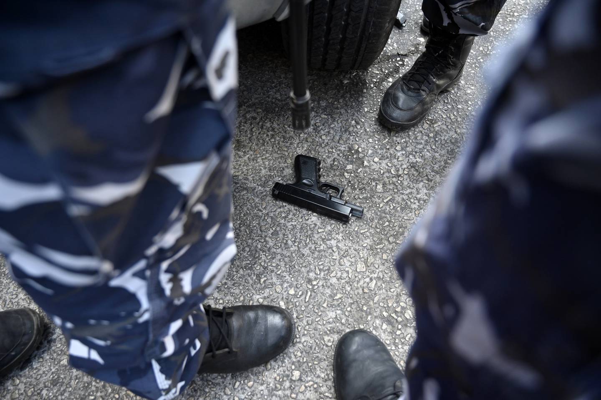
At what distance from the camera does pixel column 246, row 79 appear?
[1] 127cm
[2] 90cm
[1] 127cm
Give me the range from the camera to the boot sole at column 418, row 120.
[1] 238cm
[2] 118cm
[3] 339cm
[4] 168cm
[2] 118cm
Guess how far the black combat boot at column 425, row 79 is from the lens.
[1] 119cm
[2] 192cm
[1] 119cm
